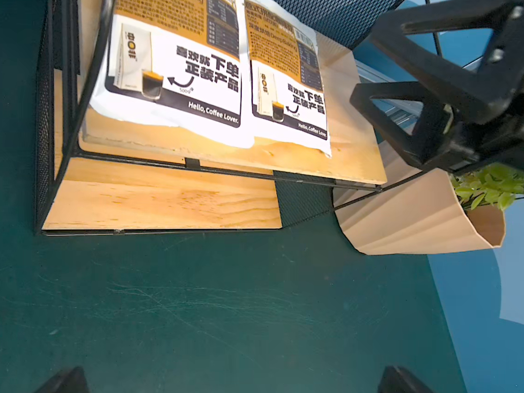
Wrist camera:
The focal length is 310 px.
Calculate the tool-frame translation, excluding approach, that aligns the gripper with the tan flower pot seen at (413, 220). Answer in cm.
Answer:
Go 23.3 cm to the right and 13.6 cm down.
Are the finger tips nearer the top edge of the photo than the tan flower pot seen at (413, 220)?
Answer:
No.
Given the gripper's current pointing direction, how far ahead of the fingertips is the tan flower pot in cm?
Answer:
27.9 cm or so.
